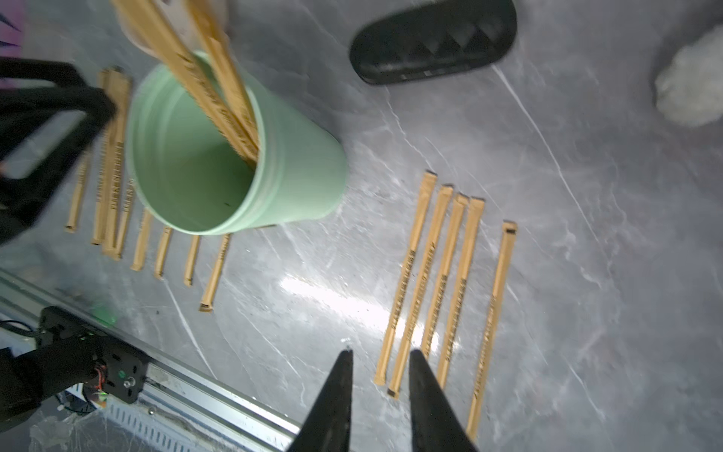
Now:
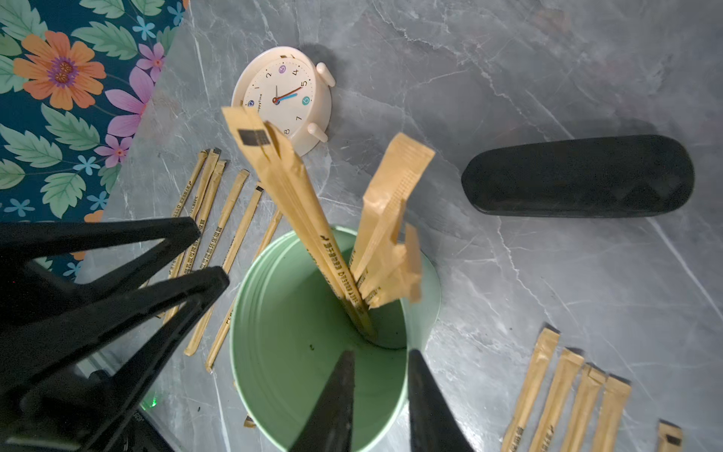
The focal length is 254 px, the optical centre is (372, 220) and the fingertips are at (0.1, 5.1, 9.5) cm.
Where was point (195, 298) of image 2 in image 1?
[82, 115]
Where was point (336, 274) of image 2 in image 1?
[216, 111]
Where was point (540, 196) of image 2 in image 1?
[407, 56]
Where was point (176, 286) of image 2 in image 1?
[52, 94]
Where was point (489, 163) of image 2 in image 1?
[367, 34]
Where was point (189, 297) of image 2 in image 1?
[73, 109]
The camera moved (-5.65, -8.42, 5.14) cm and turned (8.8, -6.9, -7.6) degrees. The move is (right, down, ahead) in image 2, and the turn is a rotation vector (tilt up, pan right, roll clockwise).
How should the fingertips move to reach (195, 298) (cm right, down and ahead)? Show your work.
Same point in image 1: (82, 115)
Lens distortion: small
With the camera's turn undone = (82, 115) rotated by (-8.8, 6.9, 7.6) degrees = (168, 138)
Shift in y = 138 − 298 = -160 px
Pixels from centre = 138 − 220 = -82 px
Depth = (focal length × move down − pixels from centre × move ahead) / shift = (254 × (-8.42) − (-82) × 5.14) / (-160) = (-2138.68 − (-421.48)) / (-160) = -1717.2 / (-160) = 10.7 cm
Right of the camera ≈ -7.5 cm
Down from the camera ≈ 3.1 cm
From the fingertips = (right, down, depth) − fingertips = (-7.5, 3.1, 10.7) − (0.1, 5.1, 9.5) = (-7.6, -2.0, 1.2) cm
Between the fingers? no
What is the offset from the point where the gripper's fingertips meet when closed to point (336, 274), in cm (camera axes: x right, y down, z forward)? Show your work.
Same point in image 1: (216, 111)
Lens distortion: small, but non-square pixels can throw off triangulation
Depth by eye ≈ 14.1 cm
Right of the camera ≈ -2.0 cm
Down from the camera ≈ 2.8 cm
From the fingertips = (right, down, depth) − fingertips = (-2.0, 2.8, 14.1) − (0.1, 5.1, 9.5) = (-2.1, -2.3, 4.6) cm
Between the fingers? no
